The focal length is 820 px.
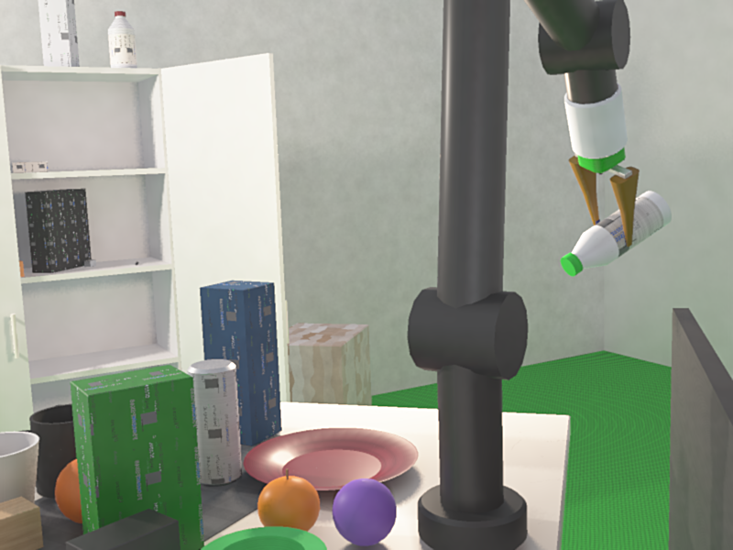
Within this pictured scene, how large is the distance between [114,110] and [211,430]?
174.0 cm

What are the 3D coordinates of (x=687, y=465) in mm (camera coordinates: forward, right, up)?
(901, 352, -208)

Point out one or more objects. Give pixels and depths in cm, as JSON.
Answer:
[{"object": "ball", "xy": [364, 511], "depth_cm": 73.7}, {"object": "can", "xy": [217, 422], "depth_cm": 90.0}, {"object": "bottle", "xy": [612, 235], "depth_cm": 110.2}, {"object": "plate", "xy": [332, 456], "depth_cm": 98.1}]

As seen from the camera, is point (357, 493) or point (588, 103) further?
point (588, 103)

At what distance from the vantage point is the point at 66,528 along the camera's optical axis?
0.82m

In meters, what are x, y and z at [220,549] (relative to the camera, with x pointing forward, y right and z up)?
(0.715, -0.127, -0.239)

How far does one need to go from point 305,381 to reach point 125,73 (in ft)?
3.87

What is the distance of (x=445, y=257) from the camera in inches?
28.72

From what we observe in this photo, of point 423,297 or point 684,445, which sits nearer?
point 423,297

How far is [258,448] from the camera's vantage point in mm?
981

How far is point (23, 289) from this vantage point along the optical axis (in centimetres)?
233.8

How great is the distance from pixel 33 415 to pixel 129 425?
26.3 centimetres

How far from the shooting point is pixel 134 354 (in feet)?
7.89

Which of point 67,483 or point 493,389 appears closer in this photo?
point 493,389

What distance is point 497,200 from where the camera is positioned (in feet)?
2.37

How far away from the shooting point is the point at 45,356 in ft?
7.83

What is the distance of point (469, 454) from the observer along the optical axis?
2.416ft

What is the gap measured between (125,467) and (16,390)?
1583 mm
